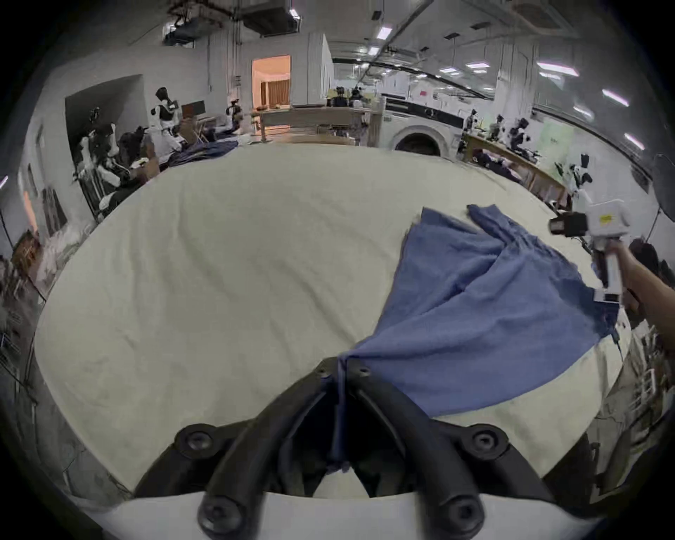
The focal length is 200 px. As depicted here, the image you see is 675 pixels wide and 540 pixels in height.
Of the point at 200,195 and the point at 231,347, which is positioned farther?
the point at 200,195

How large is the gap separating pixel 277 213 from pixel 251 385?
0.27m

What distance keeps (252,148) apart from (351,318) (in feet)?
2.84

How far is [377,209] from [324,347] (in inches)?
10.68

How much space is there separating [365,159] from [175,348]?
28.27 inches

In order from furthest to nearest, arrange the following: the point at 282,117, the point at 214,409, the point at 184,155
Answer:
the point at 282,117, the point at 184,155, the point at 214,409

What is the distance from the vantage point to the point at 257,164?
0.53m

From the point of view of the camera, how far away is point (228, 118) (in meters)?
2.32

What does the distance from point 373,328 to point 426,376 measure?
0.229 ft

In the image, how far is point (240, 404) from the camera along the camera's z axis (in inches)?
5.11

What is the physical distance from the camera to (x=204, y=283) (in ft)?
0.69

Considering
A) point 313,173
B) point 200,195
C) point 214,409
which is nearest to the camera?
point 214,409

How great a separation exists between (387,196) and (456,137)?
47.98 inches

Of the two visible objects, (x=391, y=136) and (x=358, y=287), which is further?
(x=391, y=136)

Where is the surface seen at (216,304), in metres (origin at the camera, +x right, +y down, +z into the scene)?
(-0.133, 0.037, 0.193)

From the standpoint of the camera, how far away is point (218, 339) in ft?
0.55

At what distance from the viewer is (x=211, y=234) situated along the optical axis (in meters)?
0.27

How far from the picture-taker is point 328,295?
215 mm

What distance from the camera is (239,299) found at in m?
0.20

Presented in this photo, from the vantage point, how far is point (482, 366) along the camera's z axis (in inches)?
5.69

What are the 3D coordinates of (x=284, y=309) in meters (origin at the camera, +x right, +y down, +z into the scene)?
(-0.055, 0.040, 0.199)

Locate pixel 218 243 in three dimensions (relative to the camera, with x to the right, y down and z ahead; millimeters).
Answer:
(-176, -40, 260)

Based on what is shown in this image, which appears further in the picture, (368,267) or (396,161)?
(396,161)
